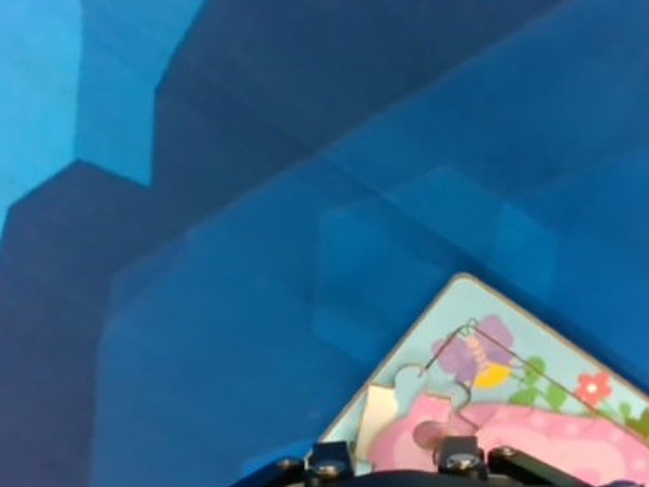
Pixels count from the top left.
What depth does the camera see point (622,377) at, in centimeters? The range from the camera to point (622,377) is 26.4 cm.
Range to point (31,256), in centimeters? The z-distance from the camera to point (31,256) is 27.2 cm.
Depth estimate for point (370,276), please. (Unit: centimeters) The range from the camera to point (370,276) is 26.2 cm.
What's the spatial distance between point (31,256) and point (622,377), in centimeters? The direct distance between point (31,256) and point (622,377) works out to 21.0 cm.
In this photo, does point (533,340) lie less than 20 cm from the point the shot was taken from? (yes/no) no
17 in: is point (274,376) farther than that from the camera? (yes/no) no
